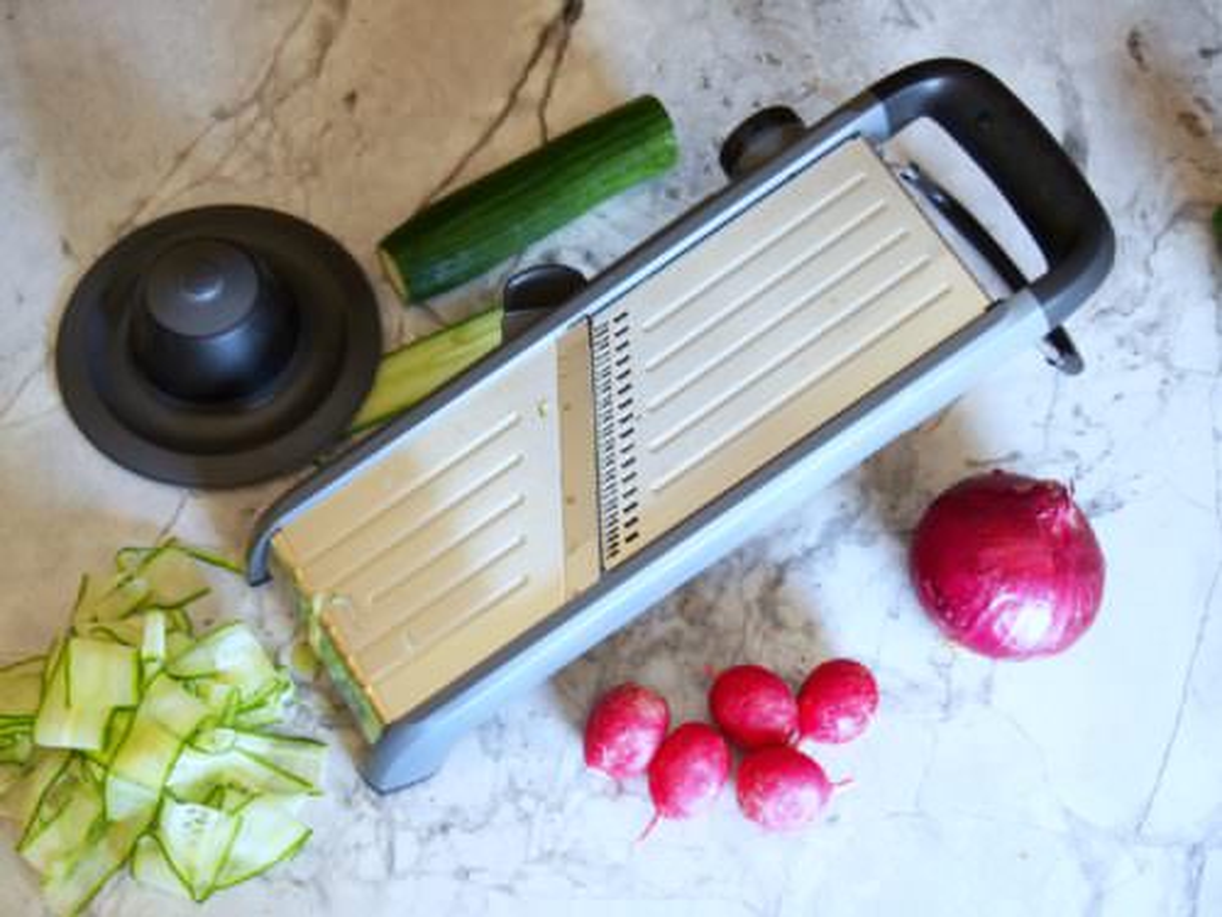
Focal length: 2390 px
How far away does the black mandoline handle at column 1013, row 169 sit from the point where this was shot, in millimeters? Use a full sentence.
Seen from the camera, the black mandoline handle at column 1013, row 169 lies at a depth of 984 millimeters.

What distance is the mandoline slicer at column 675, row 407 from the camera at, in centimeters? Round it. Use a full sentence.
Measured from the camera, the mandoline slicer at column 675, row 407 is 96 centimeters away.

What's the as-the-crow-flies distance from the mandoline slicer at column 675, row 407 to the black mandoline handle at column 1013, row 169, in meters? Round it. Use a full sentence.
Measured in 3D, the distance from the mandoline slicer at column 675, row 407 to the black mandoline handle at column 1013, row 169 is 0.17 meters.

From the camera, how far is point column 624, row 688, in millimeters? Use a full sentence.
Relative to the camera, point column 624, row 688 sits at a depth of 1004 millimeters.

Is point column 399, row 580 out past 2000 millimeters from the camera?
No

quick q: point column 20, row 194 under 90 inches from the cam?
Yes

